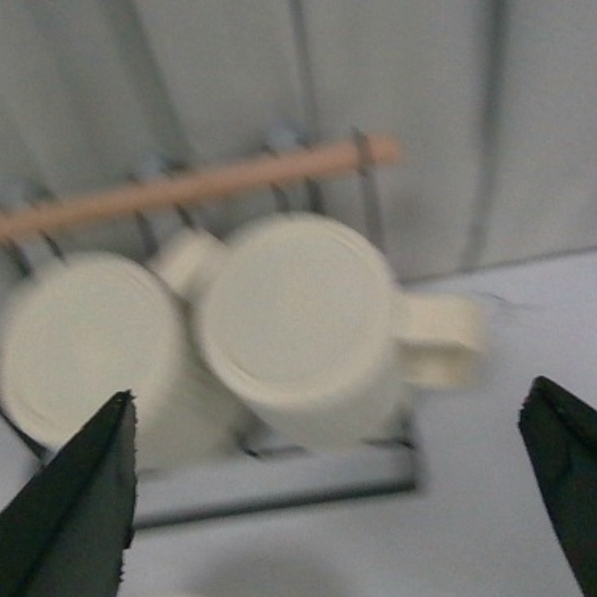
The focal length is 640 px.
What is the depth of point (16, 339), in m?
0.253
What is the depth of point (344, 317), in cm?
22.1
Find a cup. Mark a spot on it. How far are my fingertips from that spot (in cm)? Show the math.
Where the fingertips would meet: pixel (300, 398), depth ≈ 10.0 cm
Cup: pixel (308, 328), depth ≈ 22.3 cm
Ahead = object depth - fingertip depth = 22.3 - 10.0 = 12.3 cm
Right of the fingertips ≈ 1.2 cm
Down from the fingertips ≈ 0.3 cm
Distance = sqrt(ahead^2 + right^2 + down^2) = sqrt(12.3^2 + 1.2^2 + 0.3^2) = 12.4 cm
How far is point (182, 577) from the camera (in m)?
0.335
